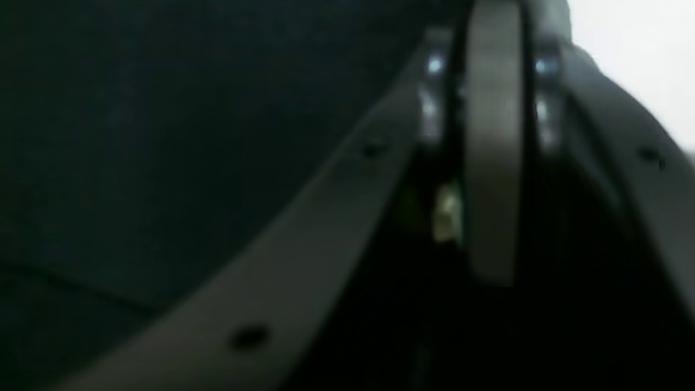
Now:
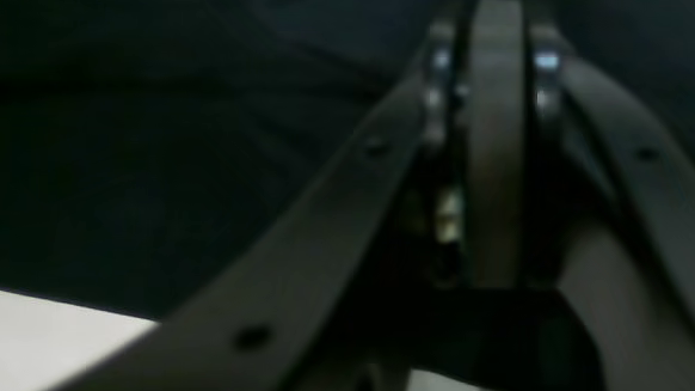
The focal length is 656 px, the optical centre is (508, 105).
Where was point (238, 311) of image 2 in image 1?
on the gripper
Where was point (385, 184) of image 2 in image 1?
on the gripper
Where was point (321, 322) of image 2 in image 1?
on the gripper
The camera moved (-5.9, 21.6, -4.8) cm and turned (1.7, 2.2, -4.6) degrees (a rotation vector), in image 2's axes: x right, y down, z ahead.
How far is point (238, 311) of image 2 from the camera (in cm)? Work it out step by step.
In image 1: it moves with the camera, so can't triangulate
Depth ~ 6.0 cm
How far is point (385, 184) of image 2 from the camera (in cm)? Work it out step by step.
In image 1: it moves with the camera, so can't triangulate
Depth ~ 7.9 cm
